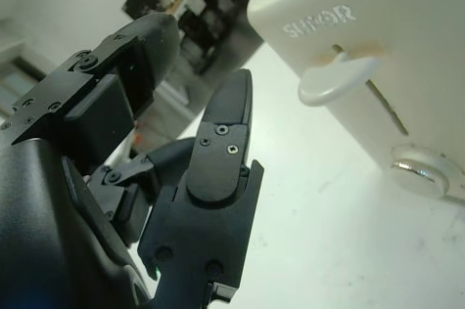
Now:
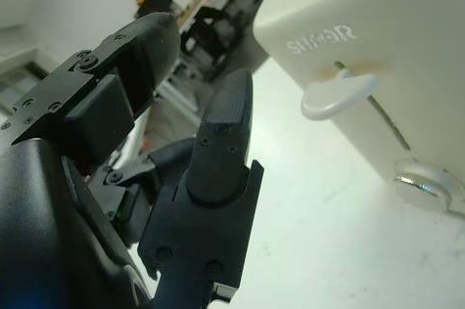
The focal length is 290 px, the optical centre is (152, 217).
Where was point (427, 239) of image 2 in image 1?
[423, 225]
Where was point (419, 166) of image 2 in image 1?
[416, 152]
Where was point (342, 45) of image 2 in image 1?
[340, 27]
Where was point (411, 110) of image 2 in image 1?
[410, 93]
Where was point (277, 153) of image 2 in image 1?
[272, 142]
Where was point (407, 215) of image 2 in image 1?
[403, 202]
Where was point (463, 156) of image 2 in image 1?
[462, 140]
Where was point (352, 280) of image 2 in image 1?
[350, 268]
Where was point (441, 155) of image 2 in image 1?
[440, 140]
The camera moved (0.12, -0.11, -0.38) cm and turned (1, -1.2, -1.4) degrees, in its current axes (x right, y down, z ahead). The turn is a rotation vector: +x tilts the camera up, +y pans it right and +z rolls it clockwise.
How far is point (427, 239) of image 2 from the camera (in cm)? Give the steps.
Same point in image 1: (423, 225)
Lens distortion: small
Corrected for the turn = (423, 225) rotated by (-1, 1.2, 1.4) degrees = (434, 237)
Parallax in x = 434 − 427 = 7 px, too small to triangulate
Depth ≈ 17.4 cm
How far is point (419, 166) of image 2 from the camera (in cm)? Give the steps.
Same point in image 1: (416, 152)
Lens distortion: small
Corrected for the turn = (416, 152) rotated by (-1, 1.2, 1.4) degrees = (428, 163)
Parallax in x = 428 − 419 = 9 px, too small to triangulate
Depth ≈ 14.3 cm
